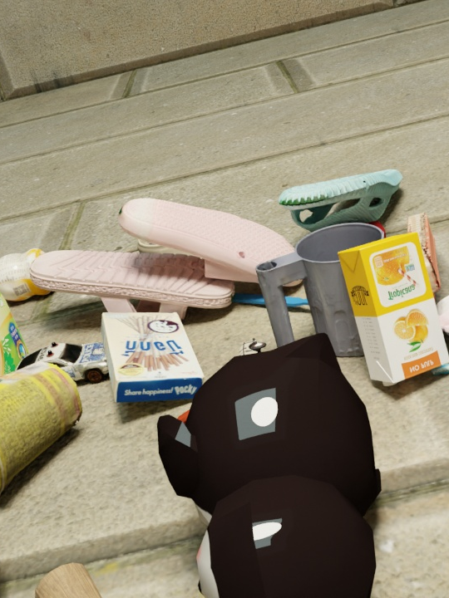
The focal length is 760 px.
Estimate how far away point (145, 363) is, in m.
0.74
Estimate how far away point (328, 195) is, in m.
0.93
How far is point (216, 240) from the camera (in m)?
0.83
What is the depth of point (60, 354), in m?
0.77
